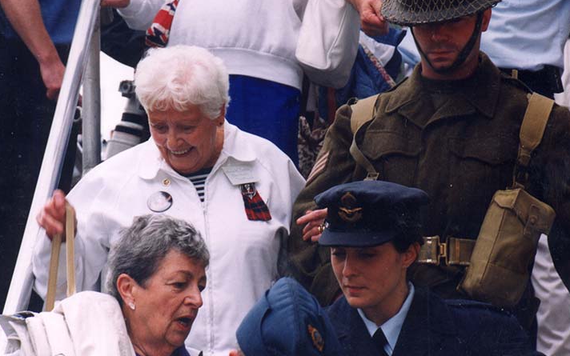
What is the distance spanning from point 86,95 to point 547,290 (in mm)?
2268

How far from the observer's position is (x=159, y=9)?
12.3 metres

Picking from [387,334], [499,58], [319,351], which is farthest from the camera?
[499,58]

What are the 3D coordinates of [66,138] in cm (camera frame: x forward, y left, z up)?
(1082, 86, 15)

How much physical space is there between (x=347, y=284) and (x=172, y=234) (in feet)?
1.91

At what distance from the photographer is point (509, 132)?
31.2 ft

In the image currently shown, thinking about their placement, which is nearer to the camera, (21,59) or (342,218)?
(342,218)

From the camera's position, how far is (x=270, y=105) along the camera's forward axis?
11835 mm

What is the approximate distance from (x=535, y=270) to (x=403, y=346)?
4.10m

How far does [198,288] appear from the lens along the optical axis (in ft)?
29.0

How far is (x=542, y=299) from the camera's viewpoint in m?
12.5

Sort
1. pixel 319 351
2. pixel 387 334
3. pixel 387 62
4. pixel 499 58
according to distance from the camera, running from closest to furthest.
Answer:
1. pixel 319 351
2. pixel 387 334
3. pixel 499 58
4. pixel 387 62

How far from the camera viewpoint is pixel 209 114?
401 inches

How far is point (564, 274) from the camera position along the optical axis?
9.58m

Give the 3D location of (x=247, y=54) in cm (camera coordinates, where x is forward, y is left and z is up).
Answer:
(1190, 16, 53)

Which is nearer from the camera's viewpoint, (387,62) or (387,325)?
(387,325)

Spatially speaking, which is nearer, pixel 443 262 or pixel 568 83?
pixel 443 262

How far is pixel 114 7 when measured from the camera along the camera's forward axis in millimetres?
12222

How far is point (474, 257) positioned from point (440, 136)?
0.58 meters

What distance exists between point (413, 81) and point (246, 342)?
266cm

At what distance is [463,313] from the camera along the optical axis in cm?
885

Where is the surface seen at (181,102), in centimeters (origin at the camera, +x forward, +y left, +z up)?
(1004, 38, 28)

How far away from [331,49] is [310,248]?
6.99 ft
